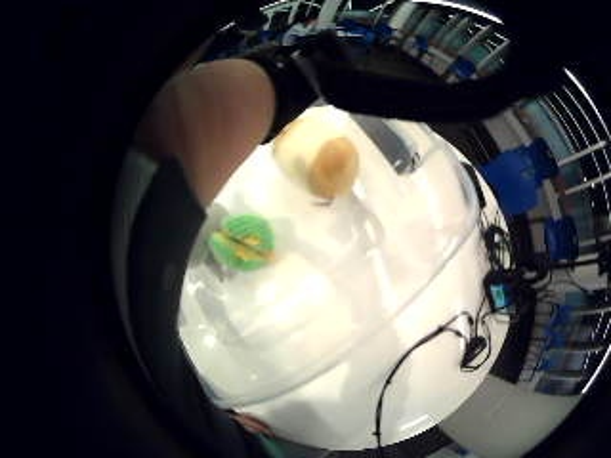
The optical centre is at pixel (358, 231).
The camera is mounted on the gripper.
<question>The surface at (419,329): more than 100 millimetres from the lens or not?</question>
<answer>yep</answer>
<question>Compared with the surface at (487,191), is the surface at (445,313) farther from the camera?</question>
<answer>nope</answer>
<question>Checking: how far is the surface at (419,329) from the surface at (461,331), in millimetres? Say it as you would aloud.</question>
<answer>one hundred forty millimetres</answer>
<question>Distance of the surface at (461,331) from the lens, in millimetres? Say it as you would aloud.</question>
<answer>two hundred eighty-five millimetres</answer>
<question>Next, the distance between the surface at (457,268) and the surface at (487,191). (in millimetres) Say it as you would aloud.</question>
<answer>two hundred ninety-six millimetres</answer>
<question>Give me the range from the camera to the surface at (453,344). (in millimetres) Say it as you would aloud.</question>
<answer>two hundred seventy-seven millimetres</answer>
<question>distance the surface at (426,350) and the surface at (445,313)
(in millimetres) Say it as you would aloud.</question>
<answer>ninety-seven millimetres</answer>
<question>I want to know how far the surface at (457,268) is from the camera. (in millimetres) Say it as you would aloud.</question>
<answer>three hundred seven millimetres</answer>
